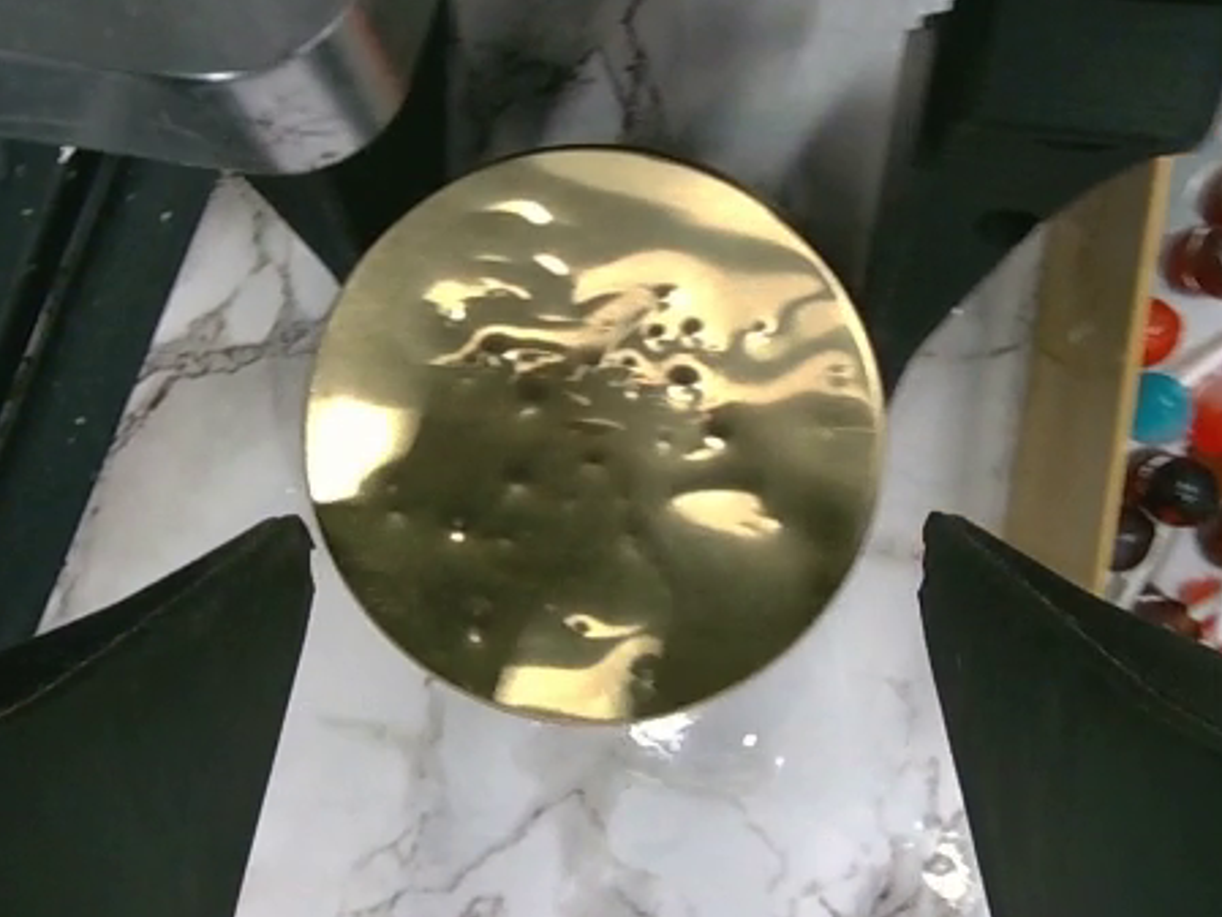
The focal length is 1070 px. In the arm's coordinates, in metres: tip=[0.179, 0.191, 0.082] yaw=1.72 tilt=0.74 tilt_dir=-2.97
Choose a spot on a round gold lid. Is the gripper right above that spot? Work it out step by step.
Round gold lid: at (597, 398)
Where the gripper would land: (611, 544)
Offset right in the image ≈ -0.001 m
Offset up in the image ≈ 0.020 m
Image right, in the arm's axes = (cos(yaw), sin(yaw)) = (cos(1.72), sin(1.72)) = (-0.149, 0.989)
Image up, in the arm's axes = (-sin(yaw), cos(yaw)) = (-0.989, -0.149)
Move = offset right × image right + offset up × image up = -0.001 × (-0.149, 0.989) + 0.020 × (-0.989, -0.149) = (-0.020, -0.004) m
Goal = tip + move = (0.179, 0.191) + (-0.020, -0.004) = (0.159, 0.187) m
Length of the move = √((-0.020)² + (-0.004)²) = 0.02040 m
Lined up (within 0.02 m)? 0.02040 ≥ 0.02, so no
